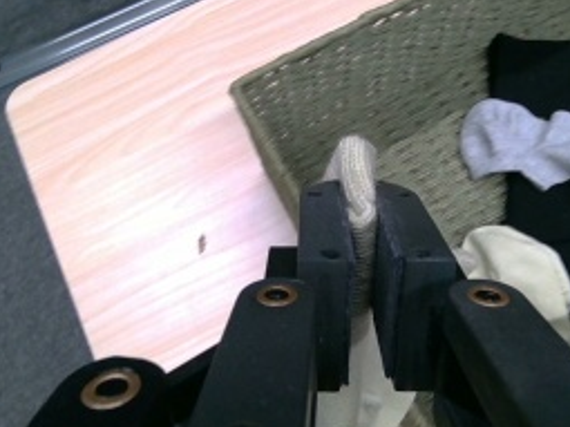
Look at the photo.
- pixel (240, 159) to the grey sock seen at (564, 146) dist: 10.1in
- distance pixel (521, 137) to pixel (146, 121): 12.5in
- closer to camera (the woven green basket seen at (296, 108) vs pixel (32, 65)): the woven green basket seen at (296, 108)
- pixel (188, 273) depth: 15.5in
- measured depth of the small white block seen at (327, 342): no small white block in this image
